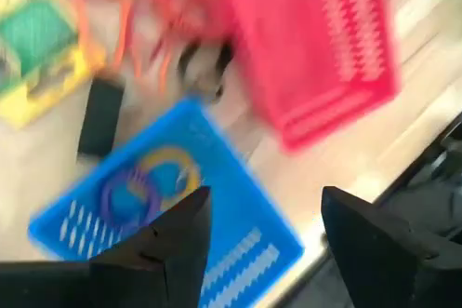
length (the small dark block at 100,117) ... 0.054 m
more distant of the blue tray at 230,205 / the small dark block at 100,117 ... the blue tray
